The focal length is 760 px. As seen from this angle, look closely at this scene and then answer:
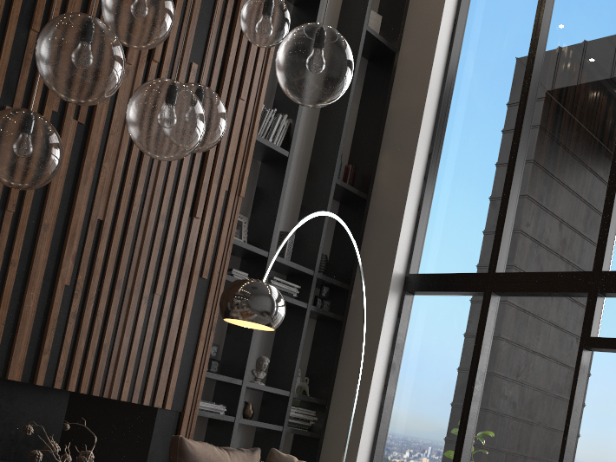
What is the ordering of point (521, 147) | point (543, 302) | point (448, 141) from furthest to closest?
point (448, 141)
point (521, 147)
point (543, 302)

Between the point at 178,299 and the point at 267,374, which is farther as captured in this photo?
the point at 267,374

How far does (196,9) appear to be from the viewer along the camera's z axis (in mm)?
5504

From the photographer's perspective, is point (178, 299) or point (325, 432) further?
point (325, 432)

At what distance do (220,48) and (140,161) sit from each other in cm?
106

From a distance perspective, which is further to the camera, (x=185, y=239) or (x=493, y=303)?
(x=493, y=303)

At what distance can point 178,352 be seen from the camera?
5199mm

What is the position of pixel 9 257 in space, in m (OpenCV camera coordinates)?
(-1.73, 0.16, 4.51)

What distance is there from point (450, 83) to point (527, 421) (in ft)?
10.2

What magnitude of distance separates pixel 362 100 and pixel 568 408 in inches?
139

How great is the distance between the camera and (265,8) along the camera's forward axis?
2.64 metres

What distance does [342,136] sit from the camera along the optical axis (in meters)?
6.66

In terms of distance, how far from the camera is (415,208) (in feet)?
21.8

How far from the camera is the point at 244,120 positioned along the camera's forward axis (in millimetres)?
5762

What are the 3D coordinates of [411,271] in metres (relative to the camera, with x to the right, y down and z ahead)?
(0.88, 0.34, 6.51)

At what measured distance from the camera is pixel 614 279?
515 cm

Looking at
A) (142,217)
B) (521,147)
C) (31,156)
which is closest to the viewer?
(31,156)

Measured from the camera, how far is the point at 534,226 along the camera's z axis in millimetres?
5885

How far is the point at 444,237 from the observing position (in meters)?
6.48

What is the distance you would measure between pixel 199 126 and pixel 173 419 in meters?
3.27

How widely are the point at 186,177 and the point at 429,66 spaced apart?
2605 millimetres

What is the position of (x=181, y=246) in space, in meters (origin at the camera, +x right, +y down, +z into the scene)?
(-0.86, 0.11, 5.30)

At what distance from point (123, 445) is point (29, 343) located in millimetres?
1018
